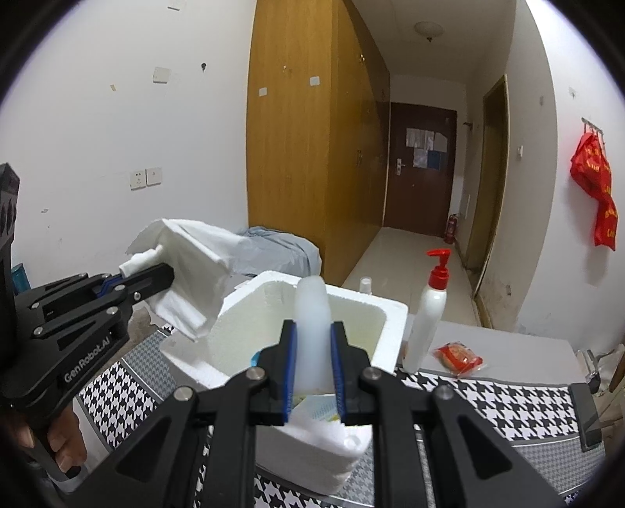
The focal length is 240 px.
Q: Of the two, the houndstooth table cover at 488,399 and the red packet at 459,356, which is closest to the camera?
A: the houndstooth table cover
Q: Could you estimate how far the spot at pixel 371,181 is from the camera? Report lengths in m.
A: roughly 2.38 meters
Q: What depth would a depth sensor at the camera report for the white pump bottle at 428,317? Report lengths in m.
A: roughly 0.29 meters
Q: is the spot at pixel 271,65 further away than 1.9 meters from cam
Write 1 for yes and 0 for no.
A: 0
Q: What distance separates the spot at pixel 382,244 from the camera? Report lengths in m.
A: roughly 3.00 meters
Q: Okay, the spot at pixel 399,93 versus the foam box at 352,293: which one's closer to the camera?
A: the foam box at 352,293
Q: Calculate the distance from the foam box at 352,293 to the houndstooth table cover at 488,399. Report lengths in m.
A: roughly 0.30 meters
